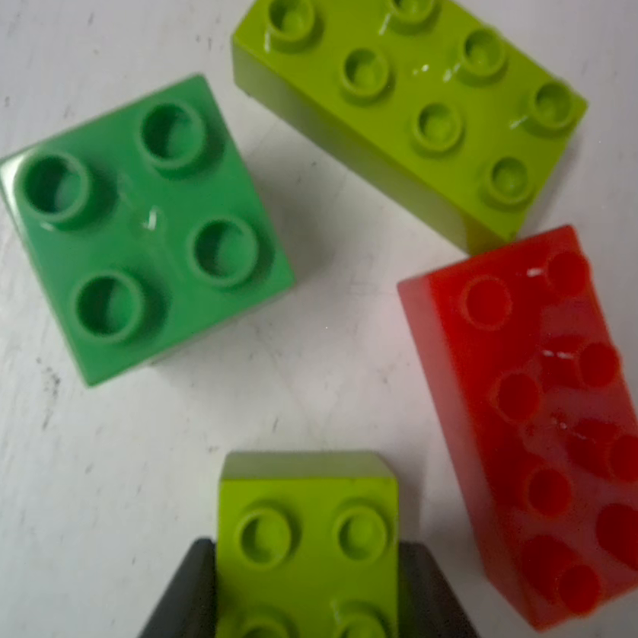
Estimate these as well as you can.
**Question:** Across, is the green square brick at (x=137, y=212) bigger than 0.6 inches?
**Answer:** Yes.

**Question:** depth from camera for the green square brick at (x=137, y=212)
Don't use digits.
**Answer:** Three inches.

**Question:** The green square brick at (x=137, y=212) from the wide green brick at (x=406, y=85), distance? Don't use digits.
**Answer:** Two inches.

